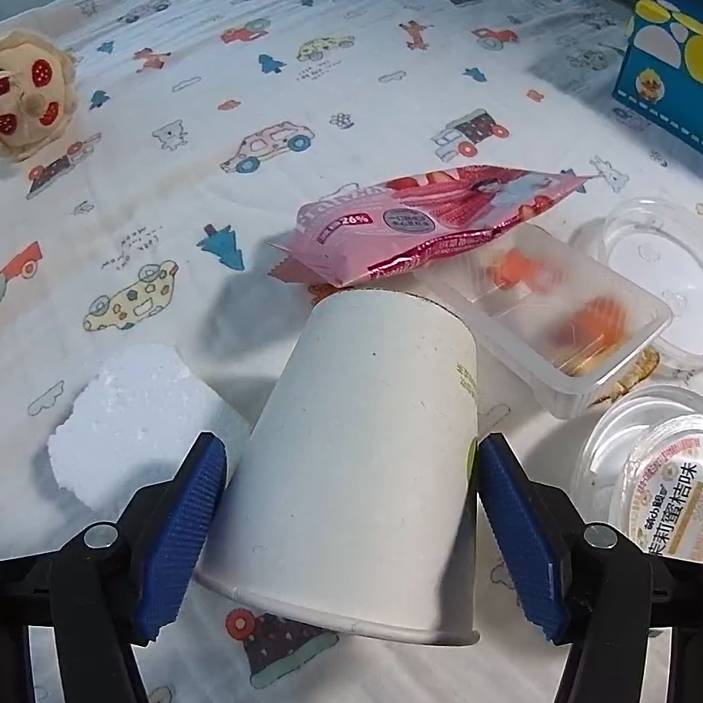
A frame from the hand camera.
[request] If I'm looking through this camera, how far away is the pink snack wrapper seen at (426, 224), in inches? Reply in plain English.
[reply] Relative to the camera, the pink snack wrapper seen at (426, 224) sits at a depth of 6.9 in.
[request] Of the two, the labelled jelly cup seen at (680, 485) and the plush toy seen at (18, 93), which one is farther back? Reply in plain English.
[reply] In this photo, of the labelled jelly cup seen at (680, 485) and the plush toy seen at (18, 93), the more distant one is the plush toy.
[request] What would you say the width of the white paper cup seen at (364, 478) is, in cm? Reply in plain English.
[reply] The width of the white paper cup seen at (364, 478) is 5.5 cm.
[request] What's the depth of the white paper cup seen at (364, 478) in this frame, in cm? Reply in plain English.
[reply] Measured from the camera, the white paper cup seen at (364, 478) is 9.4 cm away.
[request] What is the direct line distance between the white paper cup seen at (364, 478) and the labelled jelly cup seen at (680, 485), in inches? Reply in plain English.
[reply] The white paper cup seen at (364, 478) and the labelled jelly cup seen at (680, 485) are 4.0 in apart.
